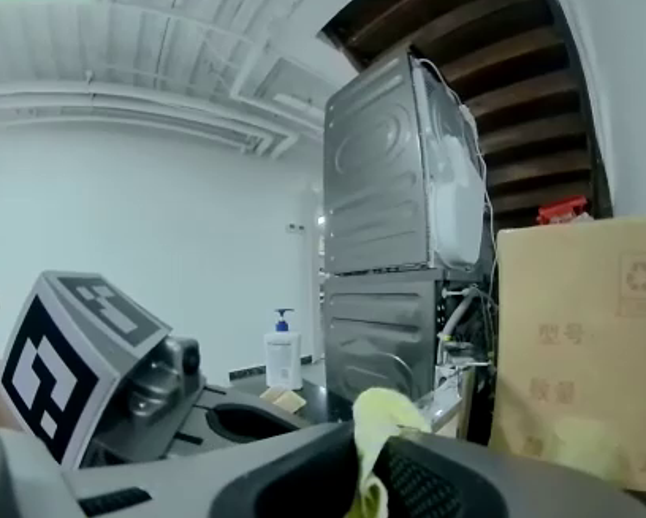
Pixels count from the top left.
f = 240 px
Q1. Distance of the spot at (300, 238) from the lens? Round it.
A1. approx. 264 cm

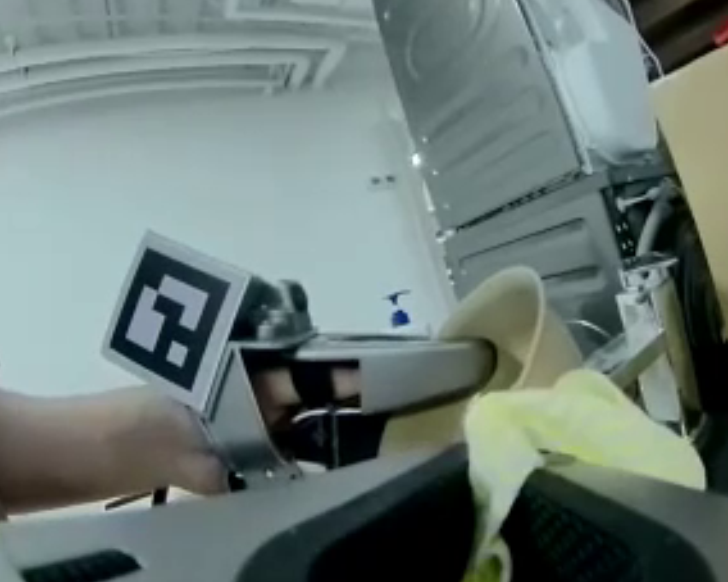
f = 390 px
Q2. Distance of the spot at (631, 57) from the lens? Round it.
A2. approx. 61 cm

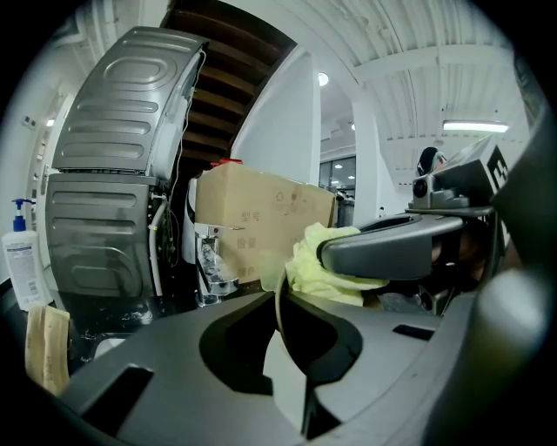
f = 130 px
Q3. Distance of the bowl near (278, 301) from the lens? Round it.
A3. approx. 9 cm

